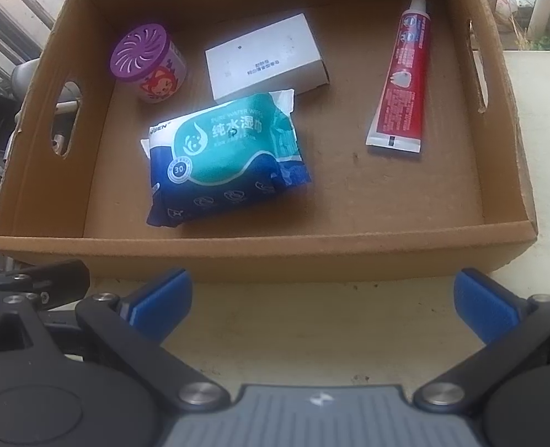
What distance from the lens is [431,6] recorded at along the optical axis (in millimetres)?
340

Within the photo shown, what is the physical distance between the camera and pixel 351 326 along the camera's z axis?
0.30 metres

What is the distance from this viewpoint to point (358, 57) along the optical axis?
34.9cm

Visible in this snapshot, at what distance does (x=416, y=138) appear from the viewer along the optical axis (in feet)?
0.99

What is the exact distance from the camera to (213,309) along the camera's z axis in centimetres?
33.7

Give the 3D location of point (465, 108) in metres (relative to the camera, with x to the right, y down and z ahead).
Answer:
(0.154, -0.093, 0.304)

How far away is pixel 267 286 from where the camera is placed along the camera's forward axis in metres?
0.33

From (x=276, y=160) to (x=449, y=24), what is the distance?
0.702 feet

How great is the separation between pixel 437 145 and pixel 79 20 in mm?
372

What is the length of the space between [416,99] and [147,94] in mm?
258

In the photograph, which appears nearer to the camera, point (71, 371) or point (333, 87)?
point (71, 371)

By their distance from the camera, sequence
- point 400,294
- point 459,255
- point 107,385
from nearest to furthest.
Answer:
point 107,385 < point 459,255 < point 400,294

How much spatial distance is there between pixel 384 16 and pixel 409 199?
0.19 meters

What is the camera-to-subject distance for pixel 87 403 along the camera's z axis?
0.184 feet

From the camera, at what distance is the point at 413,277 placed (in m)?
0.28

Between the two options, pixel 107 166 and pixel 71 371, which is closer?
pixel 71 371

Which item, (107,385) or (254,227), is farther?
(254,227)

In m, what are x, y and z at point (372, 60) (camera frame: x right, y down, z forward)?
(0.085, -0.145, 0.345)

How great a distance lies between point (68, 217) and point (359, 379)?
0.29m

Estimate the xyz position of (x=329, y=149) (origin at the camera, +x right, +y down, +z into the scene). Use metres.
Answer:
(0.044, -0.060, 0.330)

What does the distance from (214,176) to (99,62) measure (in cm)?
23.3

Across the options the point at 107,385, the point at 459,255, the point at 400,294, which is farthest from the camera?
the point at 400,294

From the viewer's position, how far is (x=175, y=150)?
0.30 m
